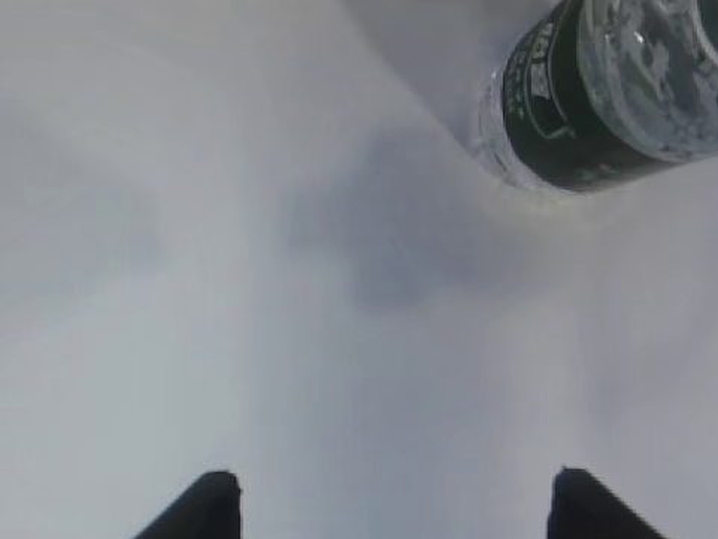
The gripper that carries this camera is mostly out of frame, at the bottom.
the bottle at (626, 88) left-right relation to gripper: Right
end effector to the bottle at (626, 88) axial: 8.9 cm
Cam view up-or-down from the gripper's centerline for the bottle at (626, 88): Up
